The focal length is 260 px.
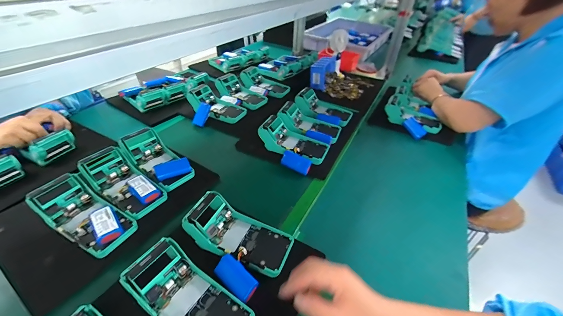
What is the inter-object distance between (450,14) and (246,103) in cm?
228.4

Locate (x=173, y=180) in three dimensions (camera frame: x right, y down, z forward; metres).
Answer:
(-0.223, 0.047, 0.530)

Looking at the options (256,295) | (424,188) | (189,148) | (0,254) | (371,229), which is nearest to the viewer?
(256,295)

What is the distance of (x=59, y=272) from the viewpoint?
15.40 inches

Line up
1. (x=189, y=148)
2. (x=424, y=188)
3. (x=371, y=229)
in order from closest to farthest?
(x=189, y=148)
(x=424, y=188)
(x=371, y=229)

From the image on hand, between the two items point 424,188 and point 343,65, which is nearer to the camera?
point 424,188

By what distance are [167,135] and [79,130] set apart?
225 millimetres

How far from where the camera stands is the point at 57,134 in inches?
23.02

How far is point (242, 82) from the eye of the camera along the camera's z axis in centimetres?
92.8

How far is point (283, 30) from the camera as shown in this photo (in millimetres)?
1391

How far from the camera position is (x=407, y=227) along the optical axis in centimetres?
99.2

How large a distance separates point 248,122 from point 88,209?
44.2cm

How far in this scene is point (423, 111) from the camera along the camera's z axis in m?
0.870

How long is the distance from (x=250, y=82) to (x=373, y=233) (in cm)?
77.1

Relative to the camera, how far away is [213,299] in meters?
0.355

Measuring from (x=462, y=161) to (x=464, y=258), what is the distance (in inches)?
15.81

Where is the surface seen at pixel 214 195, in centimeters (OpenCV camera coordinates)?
(-11.5, 6.5, 44.2)

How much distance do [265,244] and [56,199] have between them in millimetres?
362

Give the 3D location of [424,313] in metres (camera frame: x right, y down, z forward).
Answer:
(0.175, 0.190, 0.315)

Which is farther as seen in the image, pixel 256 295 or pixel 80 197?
pixel 80 197

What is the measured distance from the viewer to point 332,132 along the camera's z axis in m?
0.726

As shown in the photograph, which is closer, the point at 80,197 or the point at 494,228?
the point at 80,197

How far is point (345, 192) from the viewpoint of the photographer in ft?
3.398
